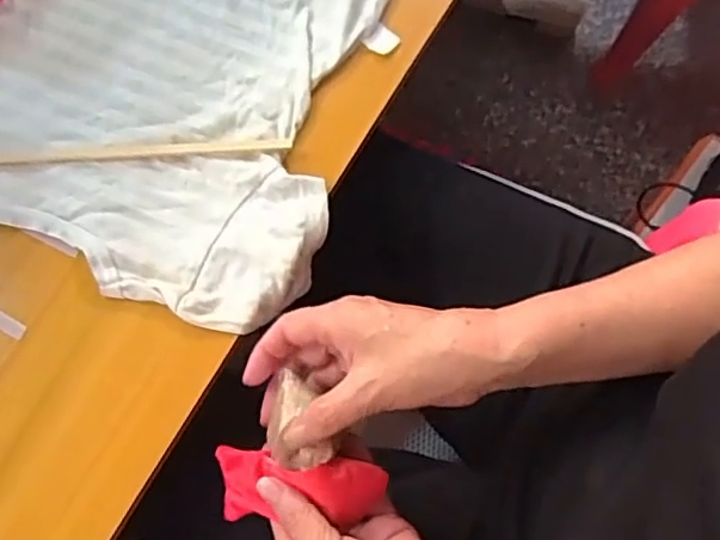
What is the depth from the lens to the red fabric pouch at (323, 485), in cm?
39.5
